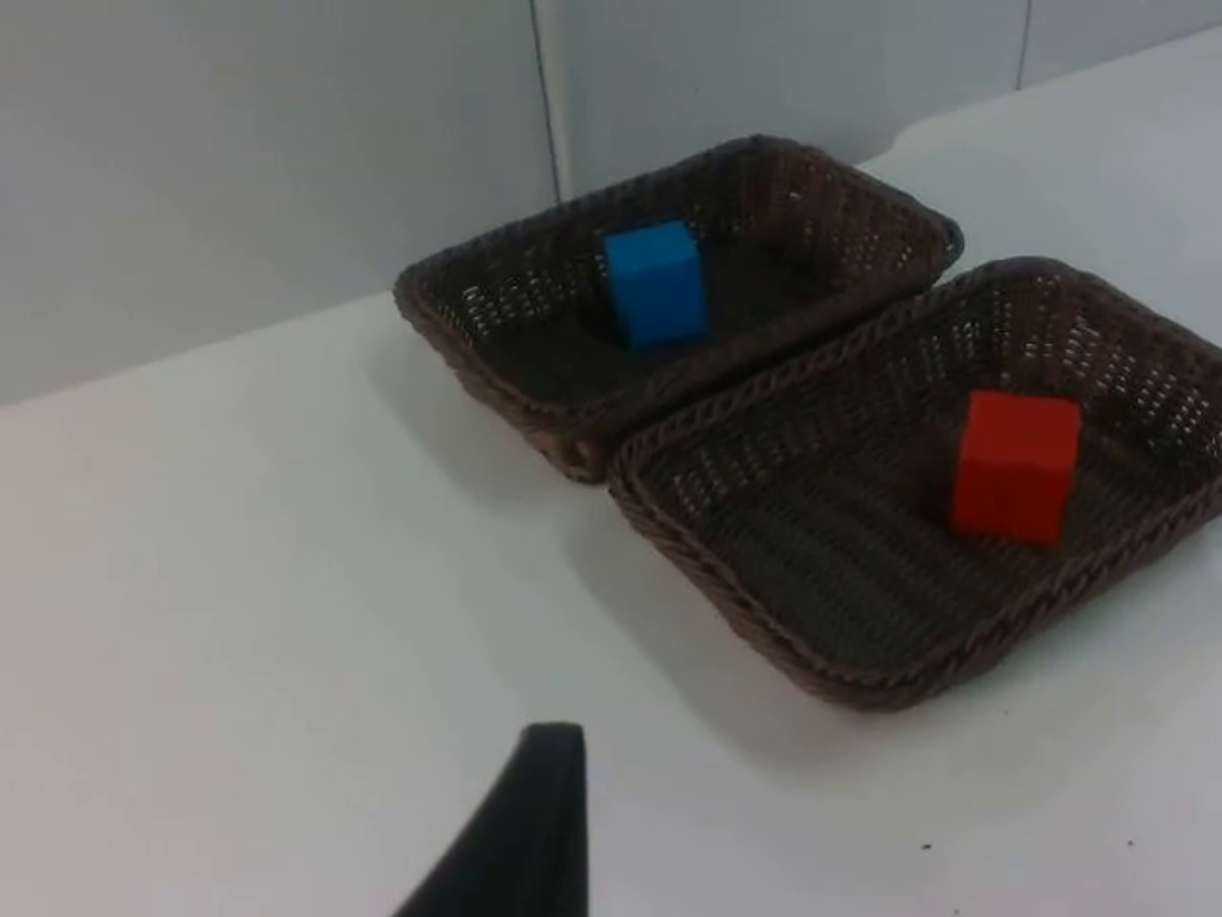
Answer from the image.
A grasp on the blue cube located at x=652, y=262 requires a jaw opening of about 4.9 centimetres.
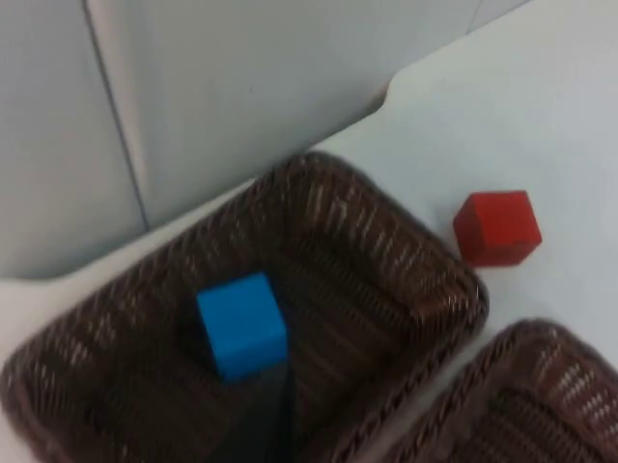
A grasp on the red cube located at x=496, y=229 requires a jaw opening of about 6.7 centimetres.
